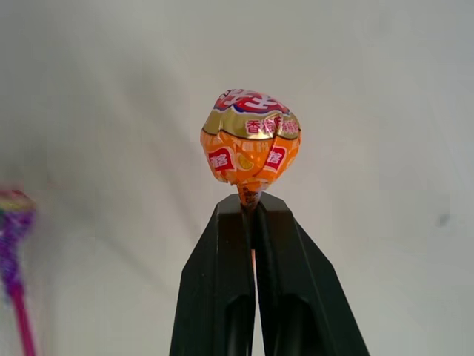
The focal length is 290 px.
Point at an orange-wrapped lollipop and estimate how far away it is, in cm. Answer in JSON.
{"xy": [250, 146], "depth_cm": 7.9}
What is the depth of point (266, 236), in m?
0.074
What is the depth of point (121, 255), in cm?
13.7
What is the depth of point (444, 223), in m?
0.169
